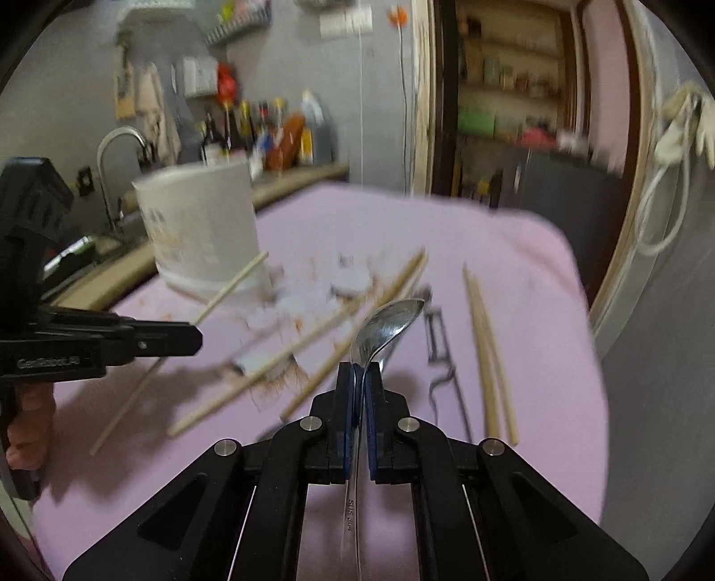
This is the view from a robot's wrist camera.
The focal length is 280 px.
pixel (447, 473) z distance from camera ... 5.8 centimetres
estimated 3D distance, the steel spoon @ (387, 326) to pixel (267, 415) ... 9.5 centimetres
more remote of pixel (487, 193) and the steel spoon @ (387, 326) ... Pixel (487, 193)
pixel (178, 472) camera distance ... 11.6 centimetres
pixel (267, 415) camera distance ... 15.6 centimetres
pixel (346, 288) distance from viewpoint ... 26.0 centimetres
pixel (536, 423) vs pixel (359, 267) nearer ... Pixel (536, 423)
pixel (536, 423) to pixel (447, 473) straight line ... 12.4 centimetres
